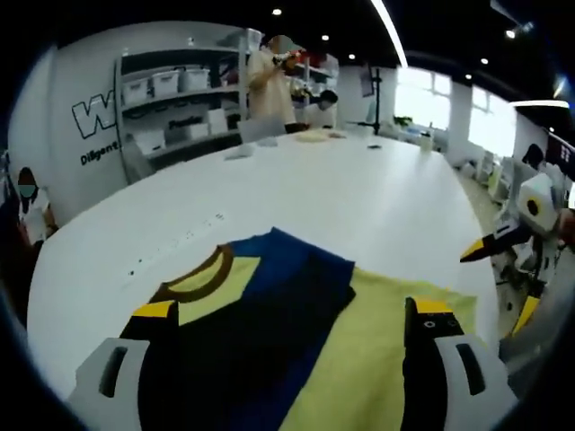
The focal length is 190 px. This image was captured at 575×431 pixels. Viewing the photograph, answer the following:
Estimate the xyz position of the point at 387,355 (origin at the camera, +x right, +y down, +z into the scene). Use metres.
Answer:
(0.106, 0.155, 0.149)

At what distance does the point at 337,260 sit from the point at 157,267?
29.6 centimetres

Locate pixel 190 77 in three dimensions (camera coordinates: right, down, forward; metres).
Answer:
(-1.029, -1.402, 1.364)

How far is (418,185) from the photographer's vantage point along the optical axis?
0.550 metres

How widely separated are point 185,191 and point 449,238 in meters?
0.705

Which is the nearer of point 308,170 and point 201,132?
point 308,170

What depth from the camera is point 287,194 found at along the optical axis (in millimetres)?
477

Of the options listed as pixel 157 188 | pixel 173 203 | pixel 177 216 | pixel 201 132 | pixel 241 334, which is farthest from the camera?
pixel 201 132

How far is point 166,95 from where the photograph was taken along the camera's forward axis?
125.2cm

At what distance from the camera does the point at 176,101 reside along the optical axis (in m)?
1.772

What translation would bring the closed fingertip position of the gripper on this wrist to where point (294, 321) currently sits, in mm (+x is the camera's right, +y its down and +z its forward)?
(5, 71, 71)

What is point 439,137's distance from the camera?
3.845 meters

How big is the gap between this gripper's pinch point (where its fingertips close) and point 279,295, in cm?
11.5

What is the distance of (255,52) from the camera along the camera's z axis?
1.137 meters

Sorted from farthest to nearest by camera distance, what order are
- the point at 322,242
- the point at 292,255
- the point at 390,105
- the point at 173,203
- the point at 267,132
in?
1. the point at 390,105
2. the point at 267,132
3. the point at 173,203
4. the point at 322,242
5. the point at 292,255

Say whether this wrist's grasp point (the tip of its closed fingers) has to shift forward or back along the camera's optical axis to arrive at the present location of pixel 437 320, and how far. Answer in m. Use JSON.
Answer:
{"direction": "back", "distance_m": 0.065}

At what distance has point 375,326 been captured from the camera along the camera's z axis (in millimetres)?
184

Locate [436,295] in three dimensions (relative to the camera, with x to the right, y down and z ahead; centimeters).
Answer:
(21.3, 11.9, 20.3)

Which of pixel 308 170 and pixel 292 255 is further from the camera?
pixel 308 170

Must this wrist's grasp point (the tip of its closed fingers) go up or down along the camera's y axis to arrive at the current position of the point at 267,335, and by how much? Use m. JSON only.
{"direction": "down", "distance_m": 0.081}

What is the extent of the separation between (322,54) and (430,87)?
10.424 feet

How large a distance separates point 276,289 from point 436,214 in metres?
0.438

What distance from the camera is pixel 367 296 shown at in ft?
0.729

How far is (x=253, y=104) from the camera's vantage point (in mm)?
1372

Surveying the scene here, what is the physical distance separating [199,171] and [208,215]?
14.03 inches

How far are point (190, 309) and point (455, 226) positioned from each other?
1.841ft

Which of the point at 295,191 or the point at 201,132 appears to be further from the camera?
the point at 201,132
